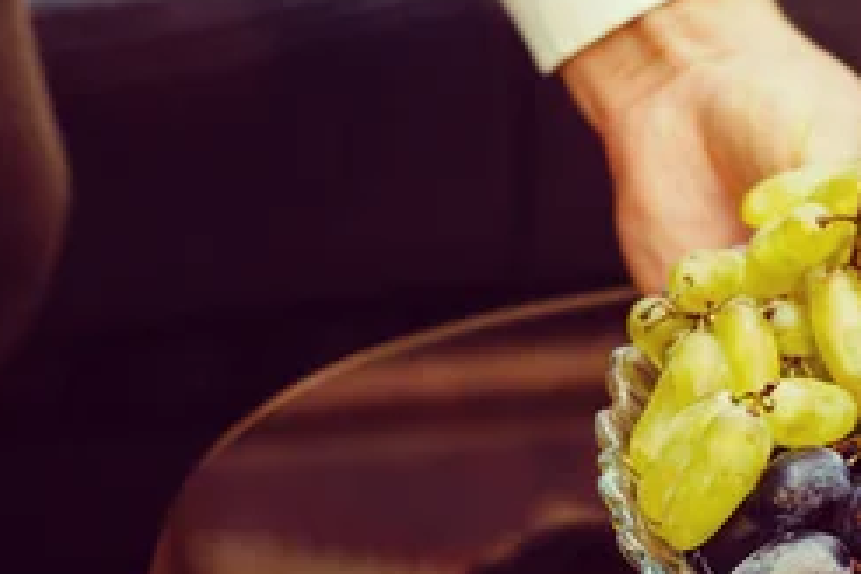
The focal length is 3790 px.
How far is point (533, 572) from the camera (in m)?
1.272
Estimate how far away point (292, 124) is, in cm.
162.4
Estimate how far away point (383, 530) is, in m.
1.294
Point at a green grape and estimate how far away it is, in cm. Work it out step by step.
Position in the image: (701, 470)
Edge pixels: (663, 540), (743, 407)
Span in the image = sqrt((743 - 663)^2 + (540 - 407)^2) = 155 px
Physical span ≈ 4.3 cm
Depth = focal length * physical span / span in the image = 3790 * 4.3 / 155 = 105.1 cm
